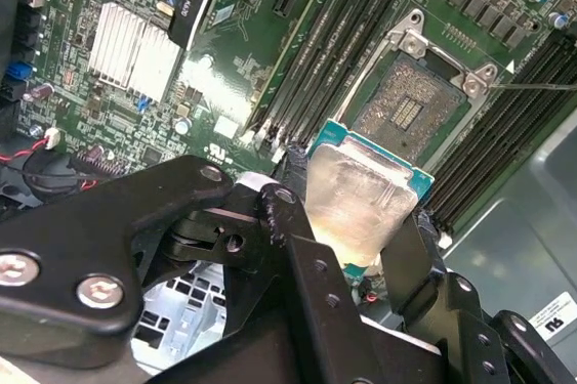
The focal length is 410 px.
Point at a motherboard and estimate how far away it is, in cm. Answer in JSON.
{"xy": [149, 73], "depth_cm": 24.0}
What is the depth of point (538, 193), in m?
0.256
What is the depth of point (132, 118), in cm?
26.2
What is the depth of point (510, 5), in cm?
22.3
